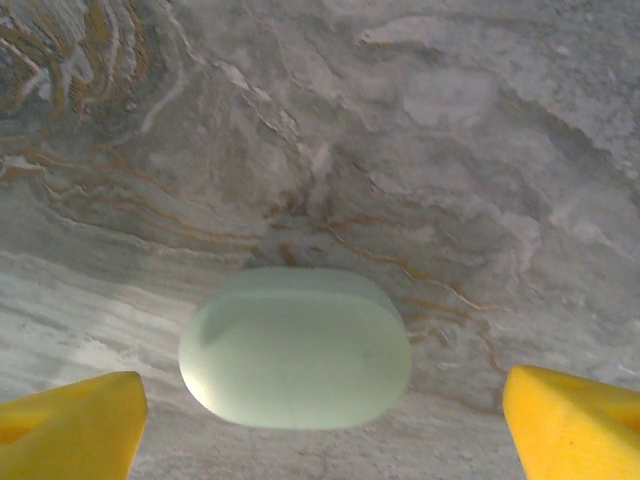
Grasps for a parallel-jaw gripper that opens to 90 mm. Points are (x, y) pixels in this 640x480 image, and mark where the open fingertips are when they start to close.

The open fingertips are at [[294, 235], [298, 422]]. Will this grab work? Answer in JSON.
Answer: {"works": true}

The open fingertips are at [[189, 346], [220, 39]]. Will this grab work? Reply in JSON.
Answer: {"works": false, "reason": "finger_hits_object"}

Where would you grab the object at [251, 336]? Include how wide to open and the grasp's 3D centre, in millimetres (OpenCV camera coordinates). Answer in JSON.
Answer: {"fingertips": [[273, 210], [326, 436]], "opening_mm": 76, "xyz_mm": [-6, 28, 116]}

